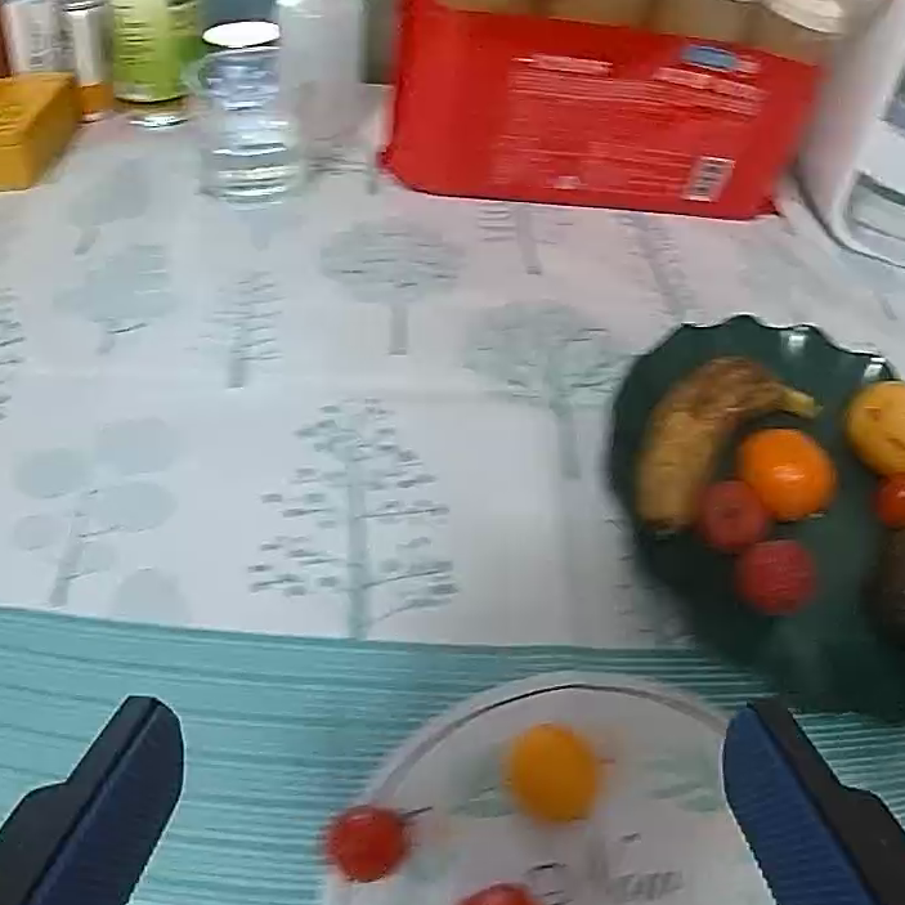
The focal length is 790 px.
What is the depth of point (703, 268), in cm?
49.1
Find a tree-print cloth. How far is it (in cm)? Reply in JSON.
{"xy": [138, 424], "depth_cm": 36.3}
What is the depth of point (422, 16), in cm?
38.7
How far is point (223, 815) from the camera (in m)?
0.263
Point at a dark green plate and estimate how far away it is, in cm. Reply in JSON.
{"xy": [834, 671], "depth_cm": 31.6}
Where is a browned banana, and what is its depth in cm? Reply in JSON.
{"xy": [691, 424], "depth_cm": 34.4}
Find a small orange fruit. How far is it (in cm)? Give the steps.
Position in the image: (550, 774)
Endpoints: (503, 773), (601, 773)
Apparent size = 601 - 503 = 98 px
Real size ≈ 3.5 cm
Distance = focal length * real size / apparent size = 790 * 3.5 / 98 = 28.2 cm
